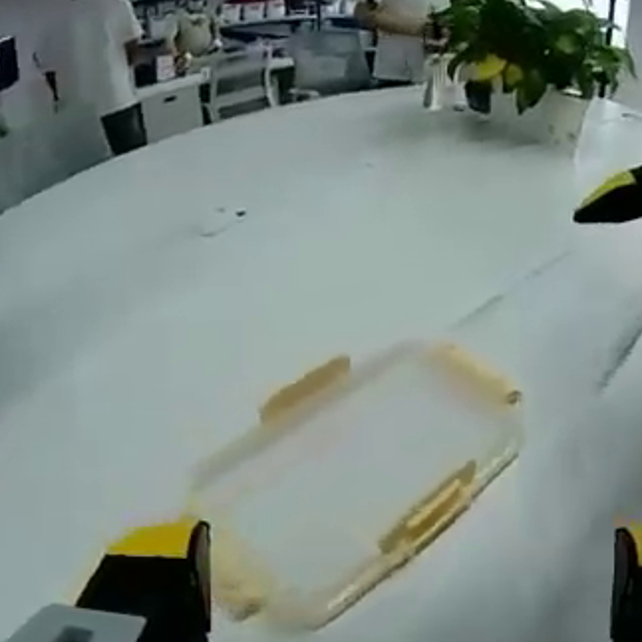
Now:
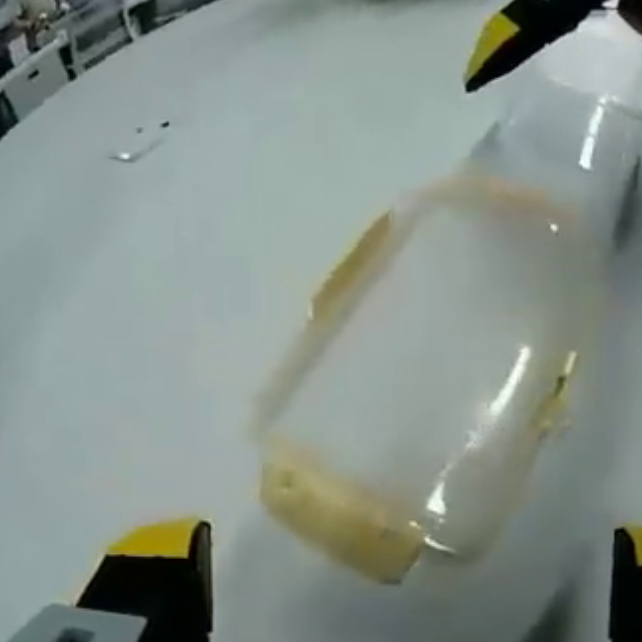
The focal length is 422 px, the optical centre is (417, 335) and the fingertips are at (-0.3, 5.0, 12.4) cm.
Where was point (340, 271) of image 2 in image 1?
[288, 392]
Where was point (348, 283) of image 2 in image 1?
[295, 403]
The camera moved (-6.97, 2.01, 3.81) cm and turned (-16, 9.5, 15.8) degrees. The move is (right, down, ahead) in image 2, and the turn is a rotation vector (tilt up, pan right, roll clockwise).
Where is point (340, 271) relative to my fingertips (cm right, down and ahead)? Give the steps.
In image 1: (288, 392)
Lens distortion: small
Corrected for the turn = (288, 392) rotated by (16, -9.5, -15.8) degrees = (215, 320)
Shift in x = 215 - 340 = -125 px
Pixels from centre = 215 - 417 = -202 px
Depth = (focal length * move right - pixels from centre * move ahead) / shift = (422 * (-6.97) - (-202) * 3.81) / (-125) = (-2941.34 - (-769.62)) / (-125) = -2171.72 / (-125) = 17.4 cm
Right of the camera = (x - centre x) * depth / focal length = (340 - 417) * 17.4 / 422 = -3.2 cm
Down from the camera = (y - centre y) * depth / focal length = (271 - 335) * 17.4 / 422 = -2.6 cm
Offset = (right, down, depth) - fingertips = (-3.2, -2.6, 17.4) - (-0.3, 5.0, 12.4) = (-2.9, -7.6, 5.0) cm
Is that point where the fingertips would close? no
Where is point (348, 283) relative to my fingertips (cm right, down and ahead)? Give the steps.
In image 1: (295, 403)
Lens distortion: small
Corrected for the turn = (295, 403) rotated by (16, -9.5, -15.8) degrees = (226, 328)
Shift in x = 226 - 348 = -122 px
Pixels from centre = 226 - 417 = -191 px
Depth = (focal length * move right - pixels from centre * move ahead) / shift = (422 * (-6.97) - (-191) * 3.81) / (-122) = (-2941.34 - (-727.71)) / (-122) = -2213.63 / (-122) = 18.1 cm
Right of the camera = (x - centre x) * depth / focal length = (348 - 417) * 18.1 / 422 = -3.0 cm
Down from the camera = (y - centre y) * depth / focal length = (283 - 335) * 18.1 / 422 = -2.2 cm
Offset = (right, down, depth) - fingertips = (-3.0, -2.2, 18.1) - (-0.3, 5.0, 12.4) = (-2.7, -7.2, 5.7) cm
Is that point where the fingertips would close? no
